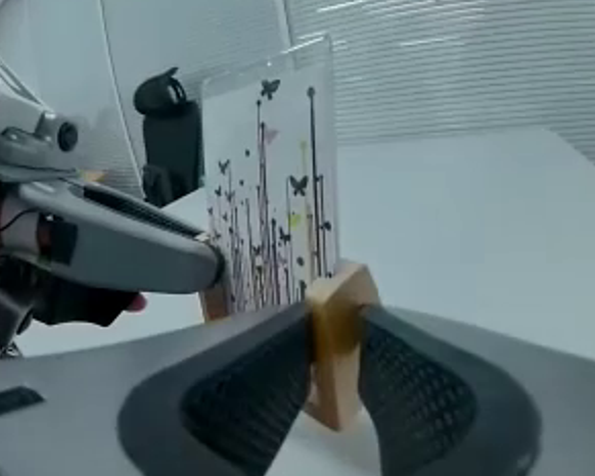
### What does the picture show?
A gripper holds a wooden piece at the edge of a clear panel with a butterfly and stem design, while another robot arm reaches in from the left over a white table.

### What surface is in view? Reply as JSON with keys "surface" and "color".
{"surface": "table", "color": "white"}

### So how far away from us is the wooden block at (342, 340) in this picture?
Depth: 12.2 centimetres.

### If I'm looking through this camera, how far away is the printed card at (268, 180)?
I'd estimate 11.3 centimetres.

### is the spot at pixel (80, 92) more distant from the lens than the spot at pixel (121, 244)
Yep.

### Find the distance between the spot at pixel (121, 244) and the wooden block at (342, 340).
approx 9.7 centimetres

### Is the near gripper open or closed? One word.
Closed

